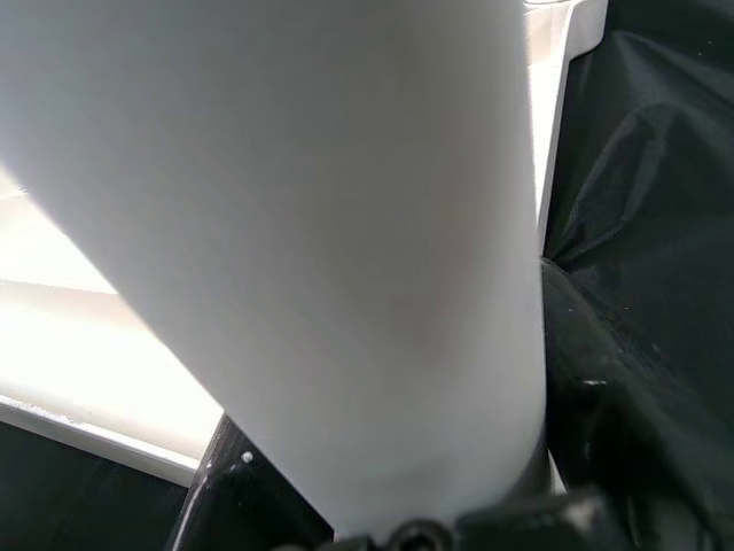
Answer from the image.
<question>please estimate depth for the spot @ (299, 230)
A rough figure will do. Answer in a sentence.</question>
<answer>It's about 6 cm away.</answer>
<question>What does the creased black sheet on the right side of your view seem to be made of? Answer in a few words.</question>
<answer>Thin plastic or fabric</answer>
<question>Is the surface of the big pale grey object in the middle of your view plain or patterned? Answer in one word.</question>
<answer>Plain</answer>
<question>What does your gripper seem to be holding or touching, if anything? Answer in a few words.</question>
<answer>Possibly a smooth, pale grey object</answer>
<question>Depth estimate for the spot at (361, 525), please. A rough figure will do. Tell me briefly.</question>
<answer>Close to 7 cm.</answer>
